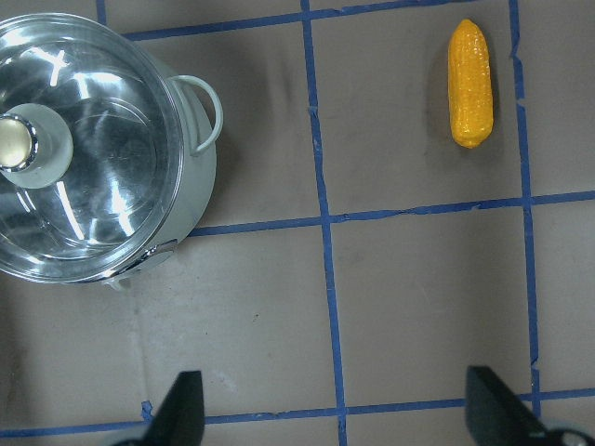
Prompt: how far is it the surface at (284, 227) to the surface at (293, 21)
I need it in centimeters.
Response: 23.9

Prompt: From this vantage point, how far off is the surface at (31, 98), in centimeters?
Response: 43.7

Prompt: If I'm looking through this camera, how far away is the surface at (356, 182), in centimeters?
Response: 50.8

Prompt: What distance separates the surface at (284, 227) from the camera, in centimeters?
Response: 51.6

